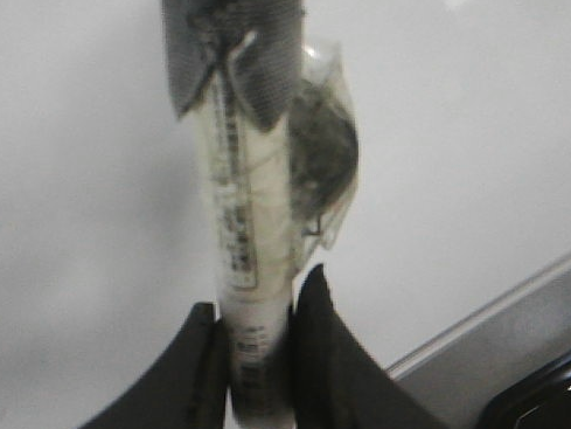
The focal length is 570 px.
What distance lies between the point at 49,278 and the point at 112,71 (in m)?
0.080

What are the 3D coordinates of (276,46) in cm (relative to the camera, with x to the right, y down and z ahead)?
(-0.1, -2.3, 7.8)

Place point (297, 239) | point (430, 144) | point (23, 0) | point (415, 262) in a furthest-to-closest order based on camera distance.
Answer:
point (415, 262), point (430, 144), point (23, 0), point (297, 239)

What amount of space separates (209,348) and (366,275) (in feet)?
0.505

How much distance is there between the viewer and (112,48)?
156 millimetres

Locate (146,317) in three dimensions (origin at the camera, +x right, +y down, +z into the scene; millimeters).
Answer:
(-53, 40, 219)

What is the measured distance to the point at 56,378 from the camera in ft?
0.718

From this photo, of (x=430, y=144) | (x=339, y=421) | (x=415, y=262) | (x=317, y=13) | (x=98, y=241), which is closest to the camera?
(x=339, y=421)

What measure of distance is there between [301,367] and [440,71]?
5.14 inches

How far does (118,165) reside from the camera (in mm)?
180

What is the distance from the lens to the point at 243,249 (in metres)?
0.095

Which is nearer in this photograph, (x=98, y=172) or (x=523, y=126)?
(x=98, y=172)

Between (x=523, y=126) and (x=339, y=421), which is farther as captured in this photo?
(x=523, y=126)

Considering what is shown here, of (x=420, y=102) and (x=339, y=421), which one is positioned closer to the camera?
(x=339, y=421)

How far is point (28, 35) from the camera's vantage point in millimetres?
147

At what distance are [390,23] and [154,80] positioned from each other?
0.245 feet

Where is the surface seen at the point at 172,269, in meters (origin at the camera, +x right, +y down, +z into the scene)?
(-0.042, 0.020, 0.211)

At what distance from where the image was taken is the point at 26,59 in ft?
0.496

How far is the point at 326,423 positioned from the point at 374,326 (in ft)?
0.625

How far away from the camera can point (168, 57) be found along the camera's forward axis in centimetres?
8.0

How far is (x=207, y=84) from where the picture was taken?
0.079 m

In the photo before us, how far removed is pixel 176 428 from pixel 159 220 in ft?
0.429

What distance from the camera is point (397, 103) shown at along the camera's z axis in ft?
0.656
